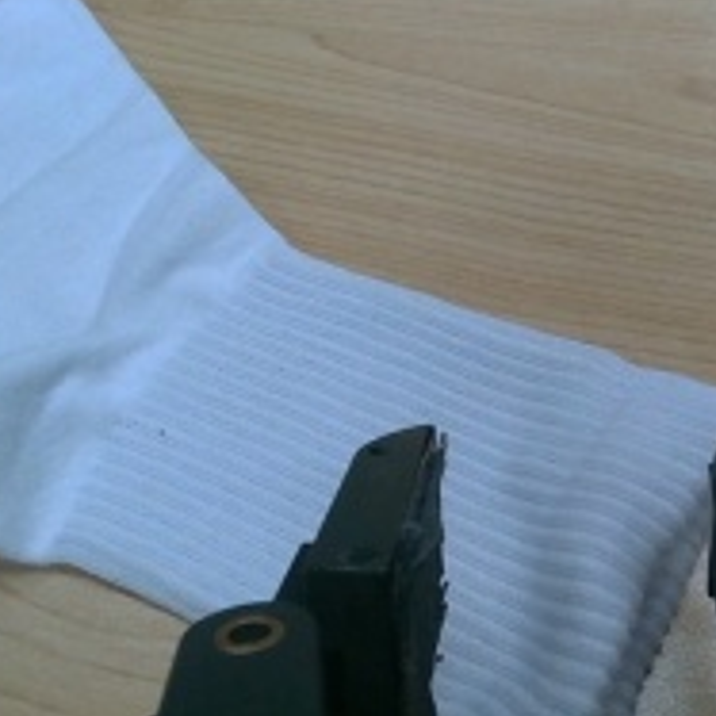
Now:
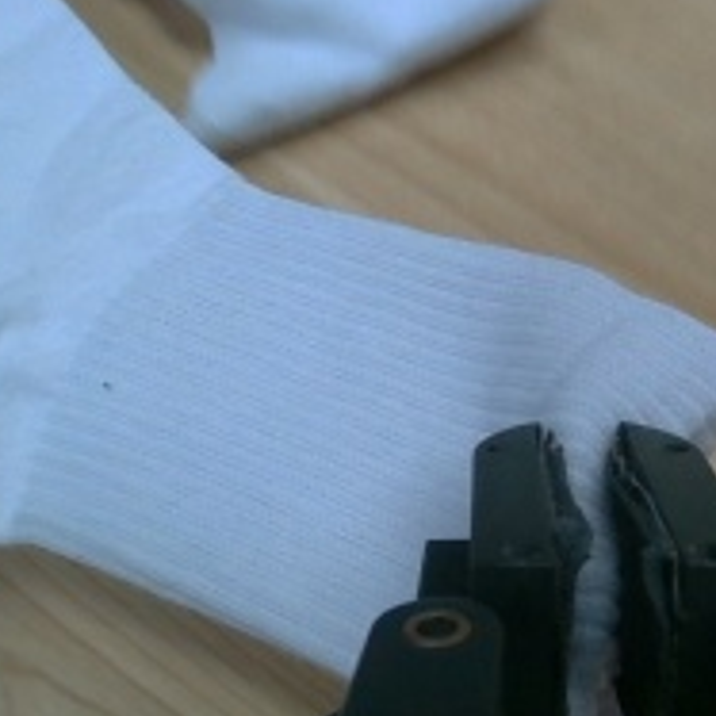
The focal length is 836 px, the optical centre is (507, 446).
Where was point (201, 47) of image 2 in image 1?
out of view
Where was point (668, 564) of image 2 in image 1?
on the gripper
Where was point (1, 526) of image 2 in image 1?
moved
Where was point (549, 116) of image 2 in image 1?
out of view
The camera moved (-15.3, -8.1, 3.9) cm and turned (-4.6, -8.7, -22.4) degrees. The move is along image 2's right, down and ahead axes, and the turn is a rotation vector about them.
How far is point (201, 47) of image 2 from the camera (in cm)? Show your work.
Match in image 1: out of view, so can't triangulate
Depth by eye ≈ 20.2 cm
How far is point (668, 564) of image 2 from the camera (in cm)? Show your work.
Match in image 1: it moves with the camera, so can't triangulate
Depth by eye ≈ 7.8 cm
